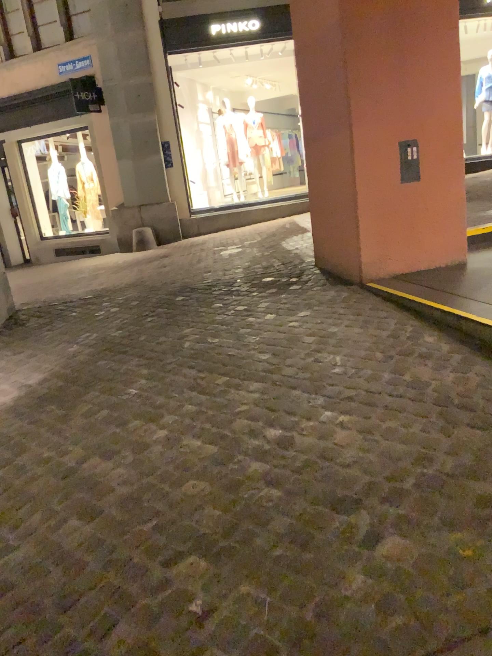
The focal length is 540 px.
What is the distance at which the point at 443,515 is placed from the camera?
178 centimetres

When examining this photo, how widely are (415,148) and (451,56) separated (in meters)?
0.68

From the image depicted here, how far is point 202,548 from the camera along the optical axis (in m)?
1.86

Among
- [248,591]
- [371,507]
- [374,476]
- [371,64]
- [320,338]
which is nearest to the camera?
[248,591]

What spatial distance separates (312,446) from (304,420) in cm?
22

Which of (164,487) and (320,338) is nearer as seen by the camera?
(164,487)

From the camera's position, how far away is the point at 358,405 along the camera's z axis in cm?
253

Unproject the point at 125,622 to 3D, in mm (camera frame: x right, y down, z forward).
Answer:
(-355, 900, 1623)

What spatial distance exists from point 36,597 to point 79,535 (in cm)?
28

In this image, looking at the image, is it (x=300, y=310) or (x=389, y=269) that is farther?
(x=389, y=269)

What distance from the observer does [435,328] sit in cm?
317

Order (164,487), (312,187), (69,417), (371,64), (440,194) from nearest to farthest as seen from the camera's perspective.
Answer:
(164,487), (69,417), (371,64), (440,194), (312,187)

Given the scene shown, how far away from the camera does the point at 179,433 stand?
2643 mm

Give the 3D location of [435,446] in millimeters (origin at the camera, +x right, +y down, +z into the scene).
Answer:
(742, 486, 2117)

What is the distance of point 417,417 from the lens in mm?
2322

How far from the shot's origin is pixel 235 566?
1.75 metres

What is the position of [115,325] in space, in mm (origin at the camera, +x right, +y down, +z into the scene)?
(-1065, 38, 4477)

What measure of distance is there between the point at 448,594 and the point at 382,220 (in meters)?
3.13

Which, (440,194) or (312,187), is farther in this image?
(312,187)

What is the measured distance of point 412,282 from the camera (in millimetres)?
4004

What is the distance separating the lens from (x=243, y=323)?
3934 mm

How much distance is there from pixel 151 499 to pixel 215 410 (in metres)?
0.69

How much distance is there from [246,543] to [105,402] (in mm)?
1564
